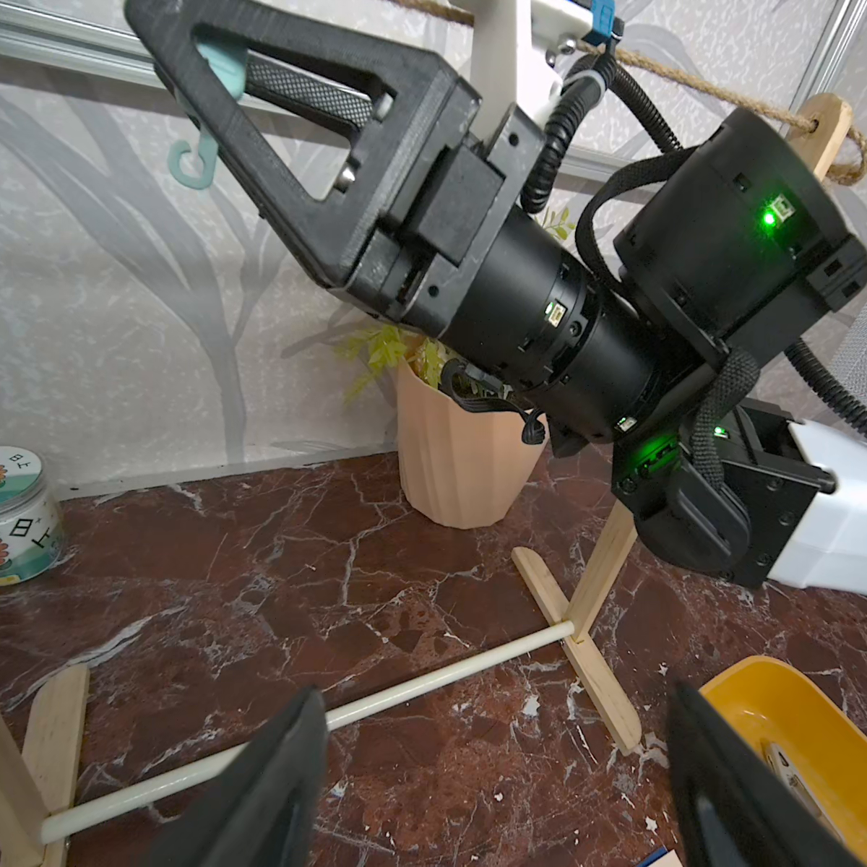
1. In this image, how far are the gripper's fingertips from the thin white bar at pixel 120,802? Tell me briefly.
Close to 36.7 centimetres.
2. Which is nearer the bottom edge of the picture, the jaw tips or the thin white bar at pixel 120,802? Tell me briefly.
The thin white bar at pixel 120,802 is nearer the bottom of the picture than the jaw tips.
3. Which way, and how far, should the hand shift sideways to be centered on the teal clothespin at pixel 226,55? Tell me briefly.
From here, 7.7 centimetres to the left.
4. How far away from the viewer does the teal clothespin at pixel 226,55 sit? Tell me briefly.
Approximately 13.8 centimetres.
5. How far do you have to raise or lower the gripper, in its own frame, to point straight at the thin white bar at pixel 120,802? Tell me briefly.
Move 25.2 centimetres down.
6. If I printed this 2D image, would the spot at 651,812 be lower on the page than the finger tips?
Yes.
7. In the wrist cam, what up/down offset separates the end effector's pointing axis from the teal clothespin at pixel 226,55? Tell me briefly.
I'd say 11.5 centimetres up.
